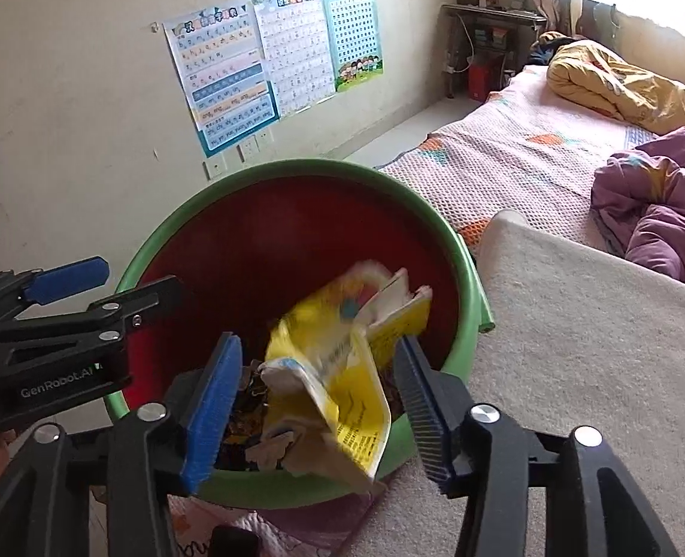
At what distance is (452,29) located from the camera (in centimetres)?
208.0

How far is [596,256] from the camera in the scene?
0.26 meters

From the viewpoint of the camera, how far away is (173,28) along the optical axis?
94.0 centimetres

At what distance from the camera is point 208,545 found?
44.9 cm

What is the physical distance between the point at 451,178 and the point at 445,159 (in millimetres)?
93

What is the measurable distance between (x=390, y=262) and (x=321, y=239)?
6.4 cm

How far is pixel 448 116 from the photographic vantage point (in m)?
2.15

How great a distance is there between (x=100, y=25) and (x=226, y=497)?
4.187 ft

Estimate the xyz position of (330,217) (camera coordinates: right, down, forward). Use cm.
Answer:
(-0.9, -4.8, 28.6)

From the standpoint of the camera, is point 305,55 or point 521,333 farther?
point 305,55

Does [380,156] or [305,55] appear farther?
[380,156]

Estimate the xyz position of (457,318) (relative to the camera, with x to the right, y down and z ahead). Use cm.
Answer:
(6.0, 2.1, 18.7)

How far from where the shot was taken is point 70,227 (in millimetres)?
1011

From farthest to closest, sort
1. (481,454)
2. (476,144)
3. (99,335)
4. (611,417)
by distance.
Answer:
(476,144) → (611,417) → (99,335) → (481,454)

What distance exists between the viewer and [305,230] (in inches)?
11.78

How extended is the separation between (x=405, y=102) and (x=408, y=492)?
2.29m

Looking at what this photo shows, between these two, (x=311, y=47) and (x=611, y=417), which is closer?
(x=611, y=417)

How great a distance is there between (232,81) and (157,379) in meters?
1.32

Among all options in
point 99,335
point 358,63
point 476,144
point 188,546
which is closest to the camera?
point 99,335

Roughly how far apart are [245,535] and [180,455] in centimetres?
55.3

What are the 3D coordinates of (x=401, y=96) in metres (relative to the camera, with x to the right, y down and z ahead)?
(0.377, -1.101, 2.042)

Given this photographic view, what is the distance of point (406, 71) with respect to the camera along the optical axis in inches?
77.32

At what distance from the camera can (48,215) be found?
0.93 m
